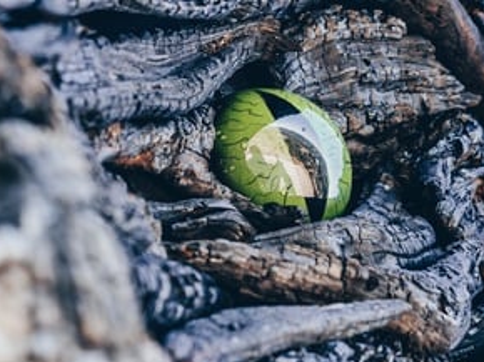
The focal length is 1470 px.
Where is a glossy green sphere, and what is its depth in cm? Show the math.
Pixel: (282, 152)
Endpoints: (222, 109), (349, 199)
Size in pixels = √((349 − 222)² + (199 − 109)²) = 156 px
Actual size ≈ 4.8 cm
Depth = focal length × actual size / size in pixels = 1470 × 4.8 / 156 = 45.2 cm
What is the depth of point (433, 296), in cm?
43.1
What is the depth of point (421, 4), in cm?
51.7
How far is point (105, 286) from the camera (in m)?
0.296
